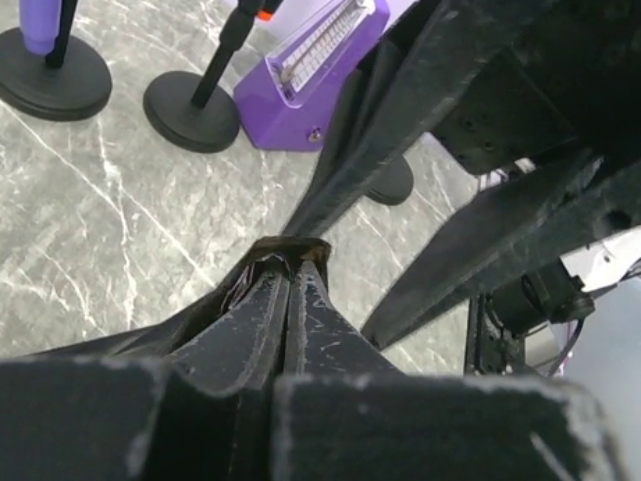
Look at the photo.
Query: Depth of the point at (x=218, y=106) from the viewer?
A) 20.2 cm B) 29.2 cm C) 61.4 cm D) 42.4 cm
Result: C
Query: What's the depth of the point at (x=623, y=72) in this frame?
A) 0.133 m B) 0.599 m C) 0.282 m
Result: A
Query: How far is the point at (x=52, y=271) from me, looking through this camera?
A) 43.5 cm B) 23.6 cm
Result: A
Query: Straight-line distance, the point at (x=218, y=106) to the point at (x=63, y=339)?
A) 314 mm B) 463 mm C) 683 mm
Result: A
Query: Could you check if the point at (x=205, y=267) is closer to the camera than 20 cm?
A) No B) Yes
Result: A
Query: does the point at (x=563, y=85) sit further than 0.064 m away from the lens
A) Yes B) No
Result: A
